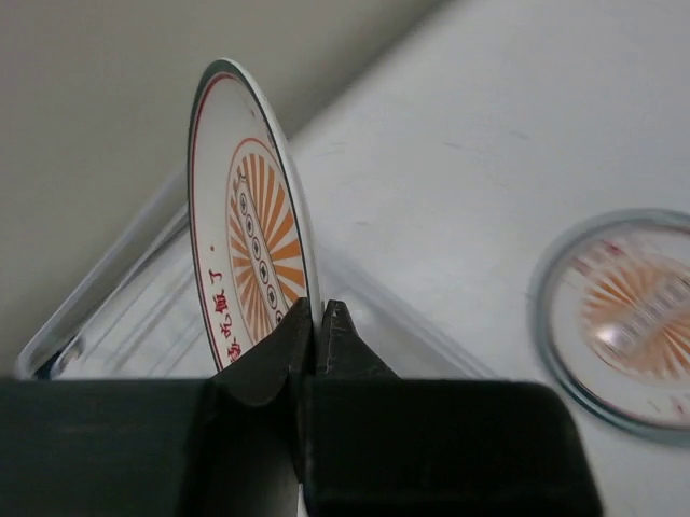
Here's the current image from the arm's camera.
Tell me the distance from the viewpoint to the surface at column 313, row 113. Answer in a sentence. -> The camera is 57.2 cm from the surface at column 313, row 113.
Could you work out the distance between the surface at column 528, row 92 and the surface at column 602, row 395? Answer in a sentence. -> They're about 33.3 cm apart.
distance camera the surface at column 602, row 395
Answer in a sentence. -> That's 36.2 cm.
Which is closer to the camera if you compare the surface at column 445, row 371 and the surface at column 528, row 92? Answer in a sentence. -> The nearer one is the surface at column 445, row 371.
Depth of the surface at column 236, row 78 from the viewer? Answer in a sentence. -> Its depth is about 17.1 cm.
Which is farther away in this picture, the surface at column 357, row 42 or the surface at column 234, row 187? Answer in a sentence. -> The surface at column 357, row 42 is deeper.
The surface at column 445, row 371 from the surface at column 234, row 187, distance? Tell me briefly. -> Close to 29.1 cm.
